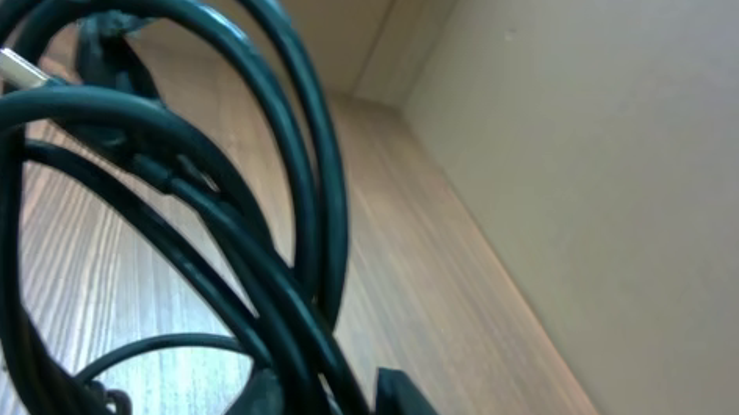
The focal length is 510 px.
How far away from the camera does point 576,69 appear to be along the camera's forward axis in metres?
0.67

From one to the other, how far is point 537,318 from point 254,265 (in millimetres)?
634

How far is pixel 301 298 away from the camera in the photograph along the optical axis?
95 millimetres

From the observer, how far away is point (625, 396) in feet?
1.83

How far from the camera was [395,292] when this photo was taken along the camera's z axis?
587 millimetres

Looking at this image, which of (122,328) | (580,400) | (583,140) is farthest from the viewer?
(583,140)

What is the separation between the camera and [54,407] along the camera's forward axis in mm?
114

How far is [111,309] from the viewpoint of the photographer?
411 millimetres

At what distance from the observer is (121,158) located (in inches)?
3.82

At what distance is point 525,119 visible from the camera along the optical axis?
0.74 m

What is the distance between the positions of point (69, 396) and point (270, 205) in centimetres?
49.8

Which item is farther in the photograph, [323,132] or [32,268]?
[32,268]

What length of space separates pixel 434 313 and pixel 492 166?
292 mm

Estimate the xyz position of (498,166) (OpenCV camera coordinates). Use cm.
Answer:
(19.2, -6.1, 77.4)

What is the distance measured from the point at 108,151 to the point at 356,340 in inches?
17.02

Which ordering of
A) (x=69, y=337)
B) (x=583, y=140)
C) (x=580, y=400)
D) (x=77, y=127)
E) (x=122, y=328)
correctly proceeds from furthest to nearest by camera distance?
(x=583, y=140), (x=580, y=400), (x=122, y=328), (x=69, y=337), (x=77, y=127)

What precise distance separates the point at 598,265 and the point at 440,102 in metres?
0.43

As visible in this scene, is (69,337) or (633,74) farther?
(633,74)

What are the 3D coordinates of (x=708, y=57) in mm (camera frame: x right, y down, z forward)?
(339, -151, 528)

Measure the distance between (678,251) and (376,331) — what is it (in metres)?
0.32

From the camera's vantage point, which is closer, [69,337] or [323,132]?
[323,132]

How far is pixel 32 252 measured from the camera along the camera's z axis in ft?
1.37

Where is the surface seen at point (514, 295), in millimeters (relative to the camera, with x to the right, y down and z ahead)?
(191, 117, 687)
